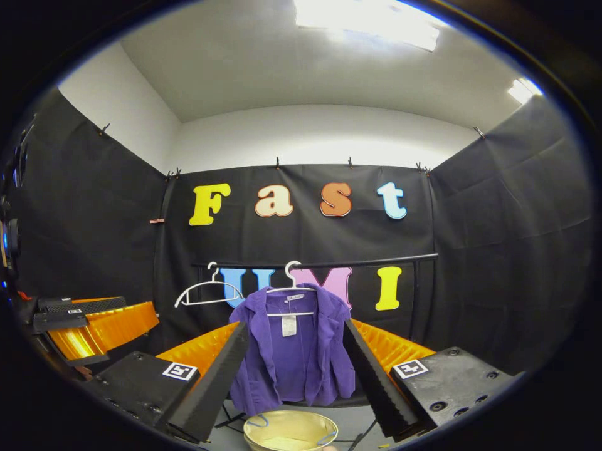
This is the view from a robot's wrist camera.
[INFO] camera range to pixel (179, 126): 190.1 cm
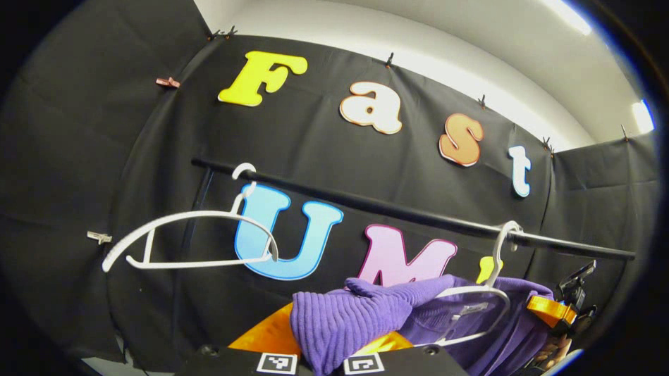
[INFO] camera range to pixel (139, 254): 59.0 cm
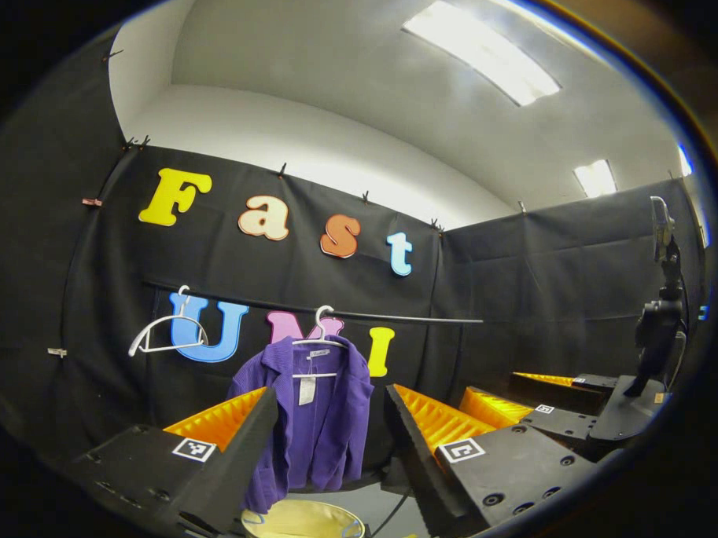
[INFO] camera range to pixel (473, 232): 131.0 cm
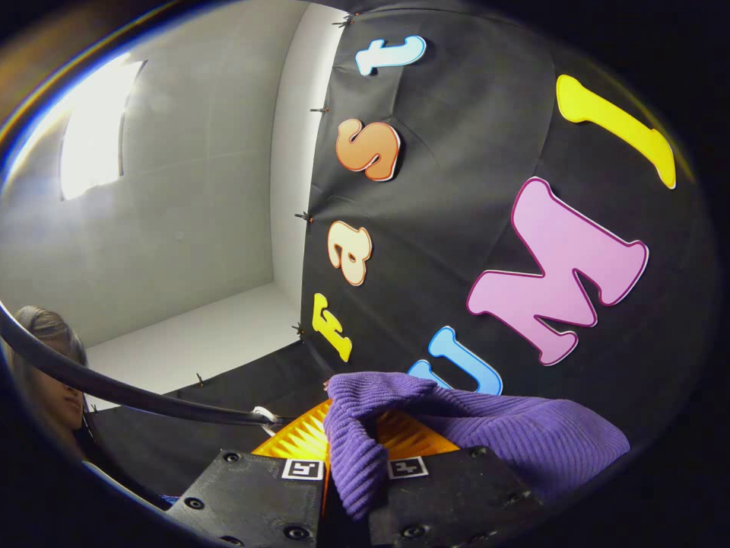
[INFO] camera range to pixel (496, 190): 39.4 cm
